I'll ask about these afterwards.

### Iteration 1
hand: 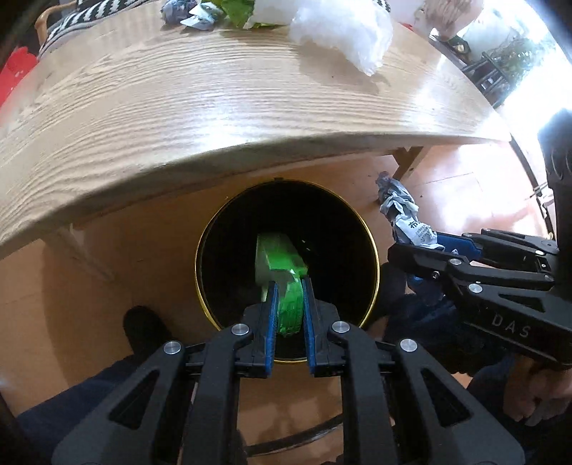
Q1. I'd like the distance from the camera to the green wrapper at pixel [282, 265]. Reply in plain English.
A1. I'd say 0.118 meters.

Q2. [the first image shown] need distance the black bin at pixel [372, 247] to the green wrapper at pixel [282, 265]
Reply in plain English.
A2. 0.208 meters or so.

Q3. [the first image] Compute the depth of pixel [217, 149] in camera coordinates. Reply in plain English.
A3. About 0.078 meters from the camera.


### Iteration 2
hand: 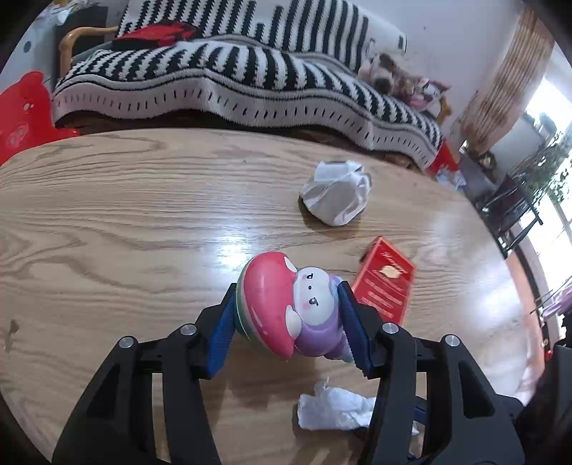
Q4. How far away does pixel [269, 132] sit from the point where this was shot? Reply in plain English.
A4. Maybe 0.654 meters.

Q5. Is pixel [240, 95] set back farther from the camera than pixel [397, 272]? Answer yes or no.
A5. yes

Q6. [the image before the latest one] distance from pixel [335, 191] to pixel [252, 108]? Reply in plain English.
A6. About 0.544 meters apart.

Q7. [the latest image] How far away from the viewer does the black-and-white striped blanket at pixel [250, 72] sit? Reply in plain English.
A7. About 0.508 meters.

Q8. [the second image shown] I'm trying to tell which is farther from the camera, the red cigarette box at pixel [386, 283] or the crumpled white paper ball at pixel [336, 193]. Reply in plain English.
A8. That would be the crumpled white paper ball.

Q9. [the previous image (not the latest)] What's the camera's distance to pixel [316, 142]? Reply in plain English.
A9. Somewhere near 0.096 meters.

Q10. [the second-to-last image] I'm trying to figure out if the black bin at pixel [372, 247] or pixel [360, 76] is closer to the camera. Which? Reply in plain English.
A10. Pixel [360, 76].

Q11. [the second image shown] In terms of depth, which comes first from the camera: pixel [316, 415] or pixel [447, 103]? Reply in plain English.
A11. Pixel [316, 415] is the nearer one.

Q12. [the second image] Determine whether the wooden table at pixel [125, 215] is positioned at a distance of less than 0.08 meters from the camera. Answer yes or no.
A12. no

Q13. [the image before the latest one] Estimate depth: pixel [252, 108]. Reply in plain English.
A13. The depth is 0.089 meters.

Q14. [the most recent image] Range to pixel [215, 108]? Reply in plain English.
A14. It's roughly 0.534 meters from the lens.

